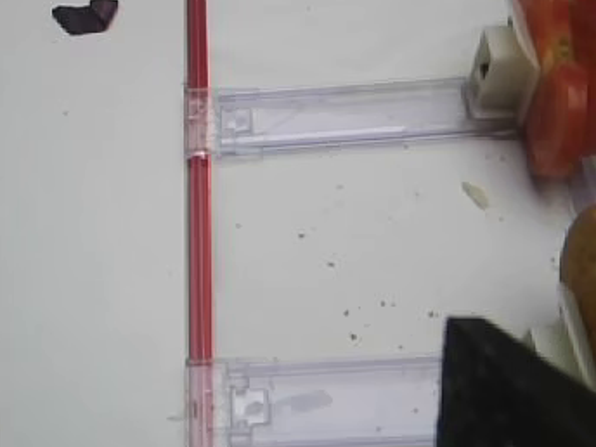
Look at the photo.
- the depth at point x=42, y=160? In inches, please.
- 16 inches
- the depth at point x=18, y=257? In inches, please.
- 15 inches
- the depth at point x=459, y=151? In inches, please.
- 16 inches
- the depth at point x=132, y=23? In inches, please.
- 17 inches
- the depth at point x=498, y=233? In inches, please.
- 15 inches
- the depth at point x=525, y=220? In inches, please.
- 15 inches
